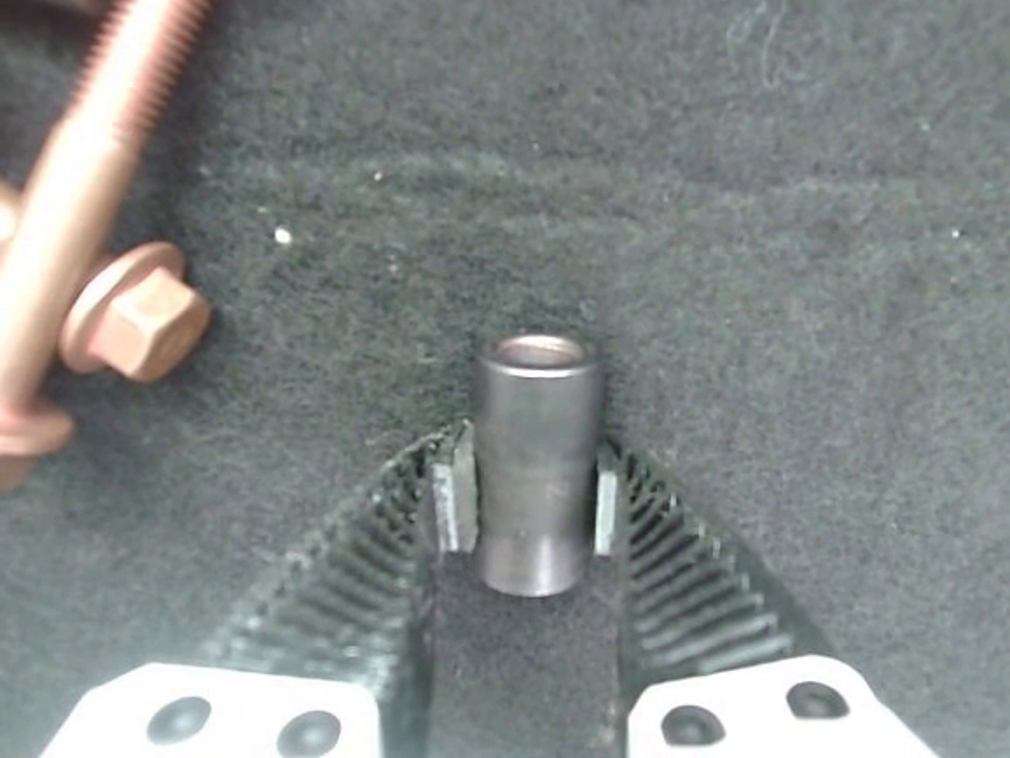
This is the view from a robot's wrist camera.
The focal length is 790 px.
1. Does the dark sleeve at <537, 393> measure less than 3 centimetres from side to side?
Yes
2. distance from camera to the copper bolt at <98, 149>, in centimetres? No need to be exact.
Approximately 10 centimetres.
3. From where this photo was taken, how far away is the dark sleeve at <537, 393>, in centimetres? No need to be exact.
That's 10 centimetres.
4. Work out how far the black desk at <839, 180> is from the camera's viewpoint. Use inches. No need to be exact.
Its depth is about 4 inches.
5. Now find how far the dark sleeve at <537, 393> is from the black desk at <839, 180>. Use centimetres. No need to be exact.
They're about 5 centimetres apart.
